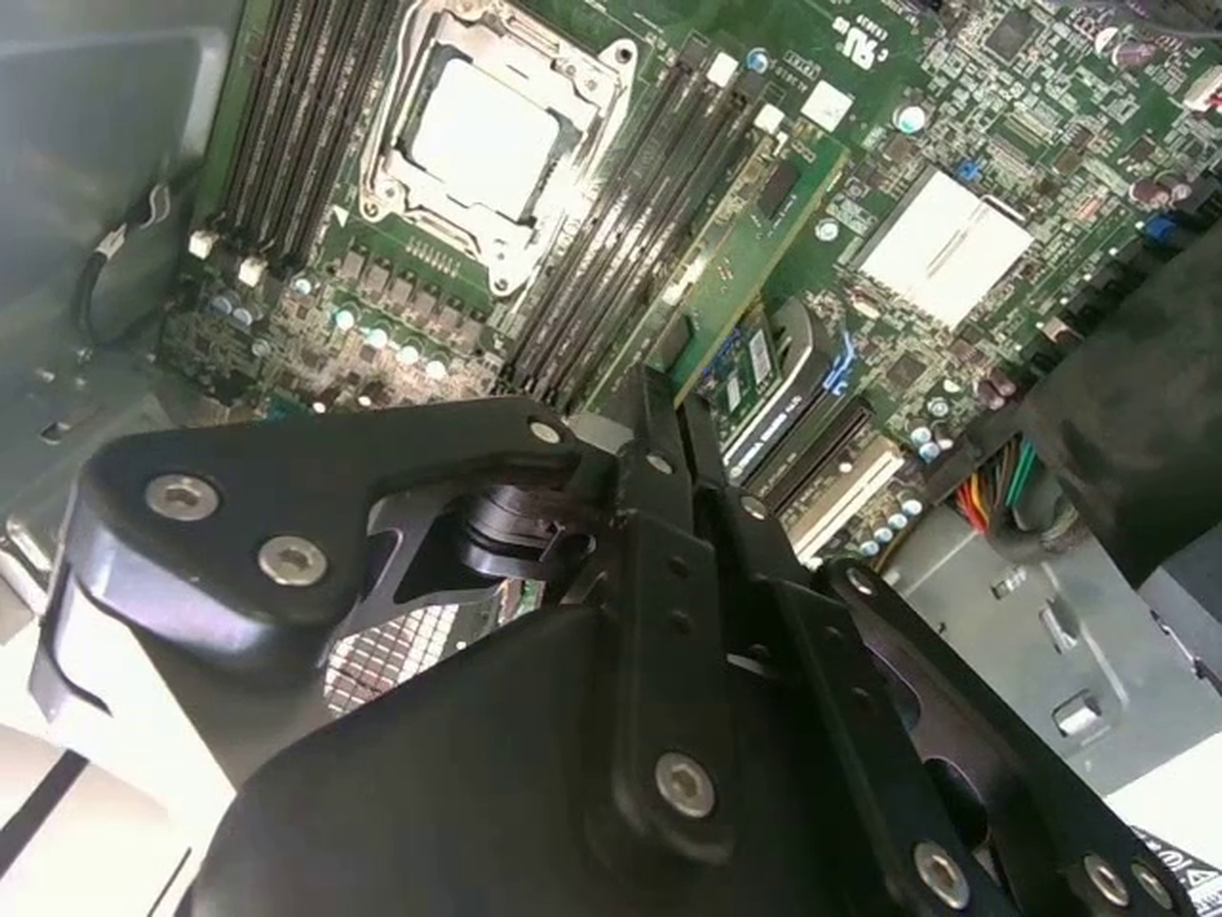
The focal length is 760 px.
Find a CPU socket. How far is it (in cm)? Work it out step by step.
Pixel: (499, 119)
Endpoints: (378, 109), (591, 177)
Apparent size = sqrt((591 - 378)^2 + (177 - 109)^2) = 224 px
Actual size: about 7.8 cm
Distance from the camera = focal length * actual size / apparent size = 760 * 7.8 / 224 = 26.5 cm
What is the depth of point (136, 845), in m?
1.557
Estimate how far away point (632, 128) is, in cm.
26.1
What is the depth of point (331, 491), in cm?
8.5
